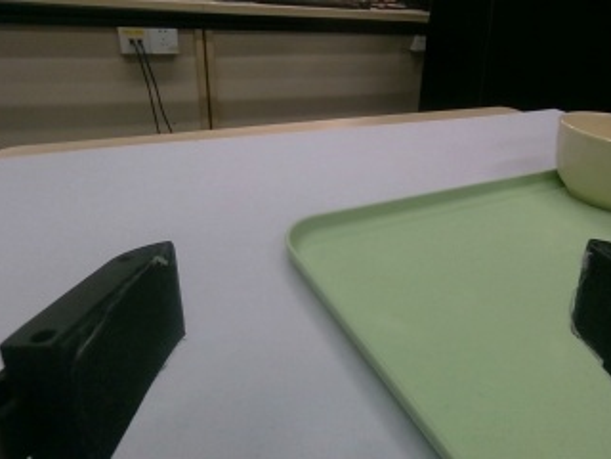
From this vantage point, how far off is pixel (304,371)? The camera is 20.0 cm from pixel (304,371).
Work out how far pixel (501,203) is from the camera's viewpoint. It's roughly 35.4 cm from the lens.
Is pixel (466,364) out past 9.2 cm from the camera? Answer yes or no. yes
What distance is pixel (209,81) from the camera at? About 151.1 cm from the camera.
